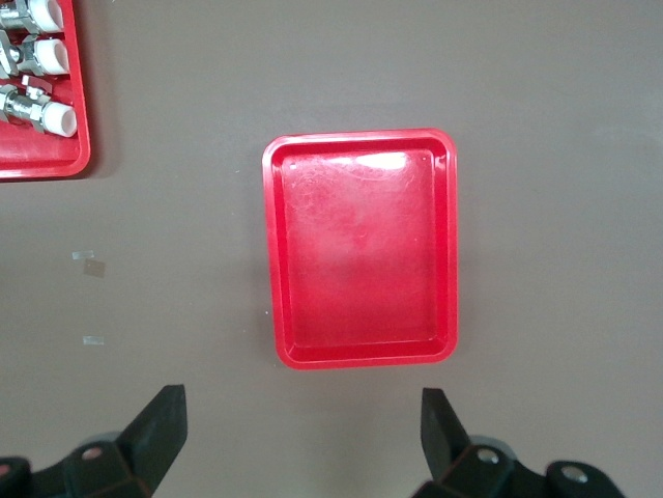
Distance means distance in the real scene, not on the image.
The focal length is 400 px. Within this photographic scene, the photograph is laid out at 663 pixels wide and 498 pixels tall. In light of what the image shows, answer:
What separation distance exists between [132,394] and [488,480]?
2.139ft

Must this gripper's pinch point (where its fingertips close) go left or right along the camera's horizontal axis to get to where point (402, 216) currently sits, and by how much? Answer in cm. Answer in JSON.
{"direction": "right", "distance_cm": 11.0}

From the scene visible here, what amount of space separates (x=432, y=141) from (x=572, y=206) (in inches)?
9.19

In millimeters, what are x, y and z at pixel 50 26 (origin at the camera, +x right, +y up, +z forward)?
(-360, 284, 505)

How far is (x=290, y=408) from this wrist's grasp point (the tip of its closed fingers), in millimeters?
499

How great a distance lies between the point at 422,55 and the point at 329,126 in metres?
0.159

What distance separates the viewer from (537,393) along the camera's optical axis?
2.043 ft

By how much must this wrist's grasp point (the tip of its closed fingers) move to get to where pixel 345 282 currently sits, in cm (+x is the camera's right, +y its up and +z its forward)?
(2.8, 1.3, 43.0)

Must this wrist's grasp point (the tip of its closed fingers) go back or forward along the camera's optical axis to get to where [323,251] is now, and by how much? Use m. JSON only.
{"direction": "forward", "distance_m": 0.423}

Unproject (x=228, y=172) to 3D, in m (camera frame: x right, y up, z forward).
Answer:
(-0.151, 0.111, 0.572)

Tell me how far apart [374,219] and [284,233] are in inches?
5.17

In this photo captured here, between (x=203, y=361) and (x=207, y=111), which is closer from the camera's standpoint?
(x=207, y=111)

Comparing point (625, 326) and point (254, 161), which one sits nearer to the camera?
point (254, 161)

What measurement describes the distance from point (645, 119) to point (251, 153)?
563 millimetres

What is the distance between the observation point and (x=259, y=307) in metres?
0.600

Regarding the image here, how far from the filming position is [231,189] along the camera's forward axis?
1.888 ft

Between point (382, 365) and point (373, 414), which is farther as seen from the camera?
point (373, 414)

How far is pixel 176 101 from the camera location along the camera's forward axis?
21.92 inches

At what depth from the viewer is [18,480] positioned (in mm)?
97

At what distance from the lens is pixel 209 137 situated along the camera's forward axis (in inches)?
22.23

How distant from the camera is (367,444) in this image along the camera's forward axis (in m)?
0.633

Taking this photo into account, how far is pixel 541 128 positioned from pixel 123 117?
0.590 meters

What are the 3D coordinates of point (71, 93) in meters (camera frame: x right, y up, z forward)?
(-0.357, 0.214, 0.541)

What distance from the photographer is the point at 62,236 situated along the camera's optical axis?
0.582m

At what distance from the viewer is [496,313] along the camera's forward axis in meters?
0.604
